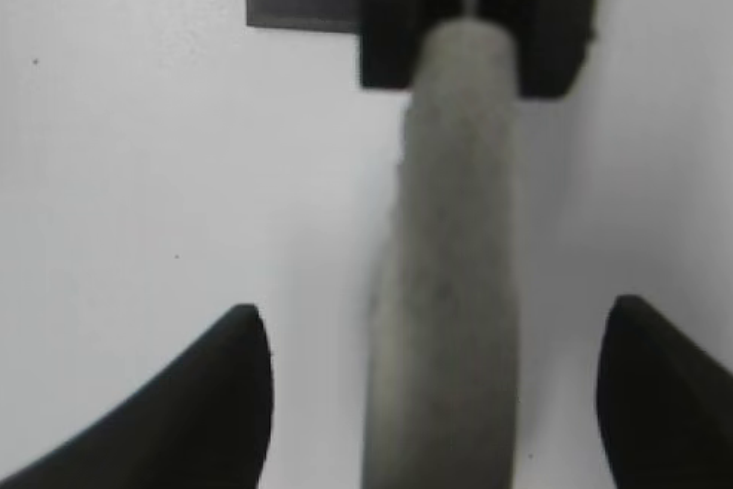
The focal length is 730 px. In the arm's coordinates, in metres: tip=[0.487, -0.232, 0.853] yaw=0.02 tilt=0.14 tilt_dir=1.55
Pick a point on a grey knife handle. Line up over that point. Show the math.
Grey knife handle: at (448, 327)
Where the gripper would land: (433, 227)
Error right in the picture ≈ 0.000 m
Error up in the picture ≈ 0.032 m (as if seen from straight overhead; perspective puts the point's pixel below the landing spot)
Picture right, in the arm's axes = (cos(yaw), sin(yaw)) = (cos(0.02), sin(0.02)) = (1.000, 0.020)
Picture up, in the arm's axes = (-sin(yaw), cos(yaw)) = (-0.020, 1.000)
Move = error right * picture right + error up * picture up = 0.000 * (1.000, 0.020) + 0.032 * (-0.020, 1.000) = (-0.001, 0.032) m
Goal = tip + move = (0.487, -0.232) + (-0.001, 0.032) = (0.486, -0.200) m
Length of the move = sqrt((-0.001)^2 + 0.032^2) = 0.032 m
Lined up already (within 0.02 m)? 0.032 >= 0.02, so no
